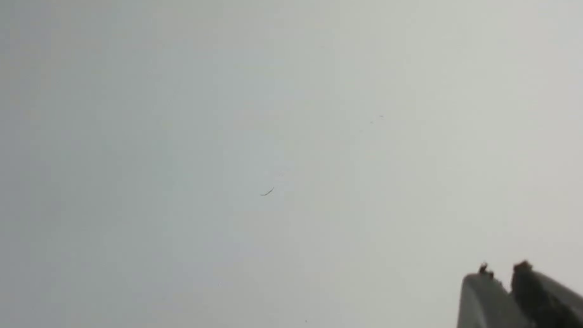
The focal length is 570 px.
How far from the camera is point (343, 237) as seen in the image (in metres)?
0.400

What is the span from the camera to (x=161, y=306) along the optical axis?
390mm

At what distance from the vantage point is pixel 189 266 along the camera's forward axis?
0.391m

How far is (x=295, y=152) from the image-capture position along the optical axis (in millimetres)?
396

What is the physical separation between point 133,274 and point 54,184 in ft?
0.265

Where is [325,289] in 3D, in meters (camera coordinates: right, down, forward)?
(0.024, 0.087, 0.399)

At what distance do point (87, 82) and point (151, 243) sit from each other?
117mm

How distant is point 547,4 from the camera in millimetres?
409

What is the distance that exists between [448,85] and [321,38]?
94 mm

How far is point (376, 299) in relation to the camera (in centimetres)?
40.2

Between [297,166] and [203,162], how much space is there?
0.064 metres

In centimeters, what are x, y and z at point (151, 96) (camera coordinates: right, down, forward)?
(-9.4, -4.6, 38.6)

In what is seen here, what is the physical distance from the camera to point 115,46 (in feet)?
1.259

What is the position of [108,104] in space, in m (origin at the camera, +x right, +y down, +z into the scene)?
(-0.123, -0.040, 0.384)

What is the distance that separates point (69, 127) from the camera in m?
0.382

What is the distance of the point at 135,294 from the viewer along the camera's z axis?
1.275 ft

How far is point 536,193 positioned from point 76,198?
0.317m

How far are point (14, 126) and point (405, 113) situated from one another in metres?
0.264
